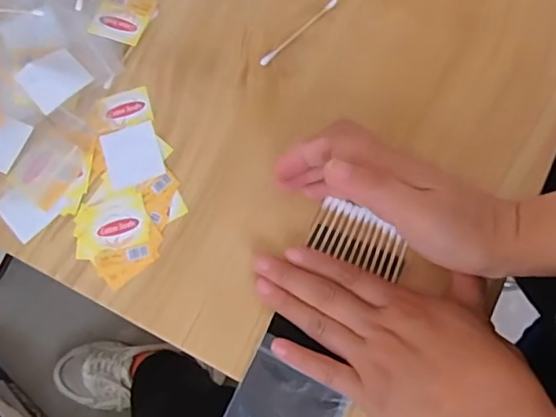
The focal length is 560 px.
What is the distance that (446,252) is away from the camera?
0.295m

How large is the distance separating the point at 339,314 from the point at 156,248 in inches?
5.00

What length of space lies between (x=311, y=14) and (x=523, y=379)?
0.269 m

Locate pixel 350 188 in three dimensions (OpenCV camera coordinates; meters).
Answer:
(0.038, -0.011, 0.297)

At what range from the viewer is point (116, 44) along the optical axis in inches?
15.40

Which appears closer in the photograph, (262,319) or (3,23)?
(262,319)

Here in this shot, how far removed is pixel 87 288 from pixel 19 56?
0.179 m

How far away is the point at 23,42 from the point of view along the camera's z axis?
0.394 metres

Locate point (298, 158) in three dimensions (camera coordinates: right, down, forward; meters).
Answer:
(0.012, -0.029, 0.330)

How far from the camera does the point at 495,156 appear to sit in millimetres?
391

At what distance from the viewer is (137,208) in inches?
14.75

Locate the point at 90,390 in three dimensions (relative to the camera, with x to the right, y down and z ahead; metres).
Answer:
(-0.275, 0.268, 0.814)

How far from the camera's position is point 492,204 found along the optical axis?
30.3 centimetres

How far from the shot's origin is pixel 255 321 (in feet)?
1.174

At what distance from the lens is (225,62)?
403 mm

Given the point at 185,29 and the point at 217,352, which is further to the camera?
the point at 185,29

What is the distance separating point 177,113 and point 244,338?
0.164 m

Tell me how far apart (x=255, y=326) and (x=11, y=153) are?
21.1cm

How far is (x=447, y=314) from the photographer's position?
12.62 inches

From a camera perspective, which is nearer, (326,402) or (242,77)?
(326,402)

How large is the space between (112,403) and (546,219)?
2.269 ft
